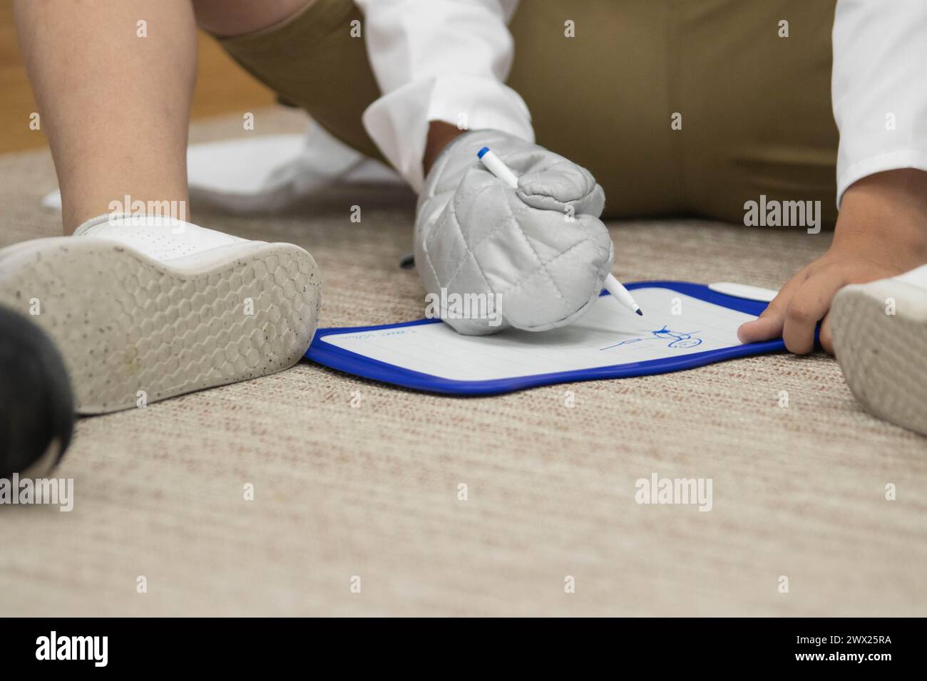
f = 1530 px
Q1. Give me the range from the camera to the blue dry erase marker.
A1. 850 millimeters

Q2. Does the gray oven mitt located at 510,237 lie beyond 1700 millimeters of the camera? (yes/no)
A2. no

Q3. Is pixel 490,311 or pixel 650,125 the nearer one?
A3. pixel 490,311

Q4. Could you work out the distance between the blue dry erase marker located at 513,184 and pixel 490,311?
A4. 73 millimeters

Q5. What's the depth to pixel 479,482?
A5. 706 millimeters

